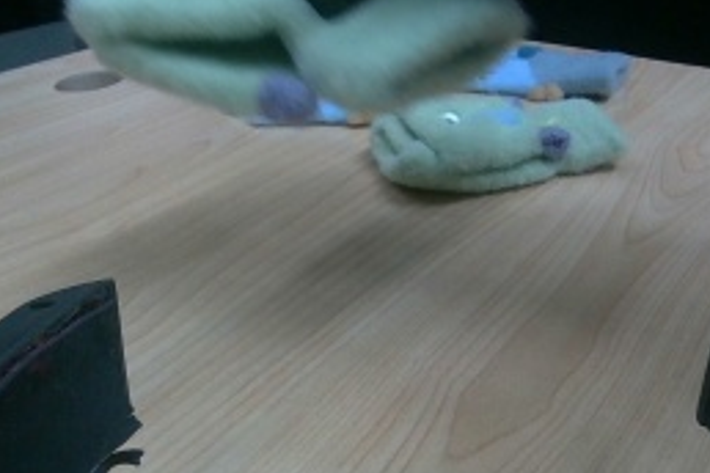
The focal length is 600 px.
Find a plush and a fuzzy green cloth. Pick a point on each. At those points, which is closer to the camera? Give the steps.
Plush: at (196, 23), depth: about 15.4 cm
Fuzzy green cloth: at (469, 141), depth: about 26.1 cm
Depths: 15.4 < 26.1
Closer: plush
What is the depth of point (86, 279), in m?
0.229
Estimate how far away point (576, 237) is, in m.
0.239
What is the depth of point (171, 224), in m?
0.260
